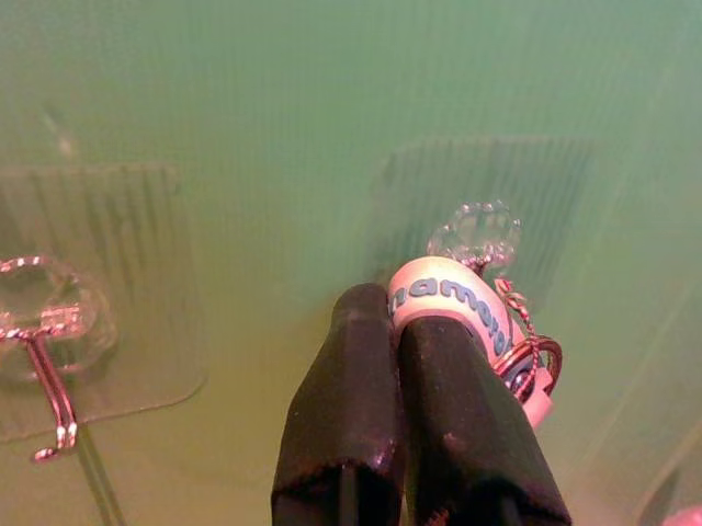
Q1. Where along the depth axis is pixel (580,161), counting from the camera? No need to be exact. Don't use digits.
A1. four inches

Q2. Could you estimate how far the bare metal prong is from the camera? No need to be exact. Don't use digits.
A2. four inches

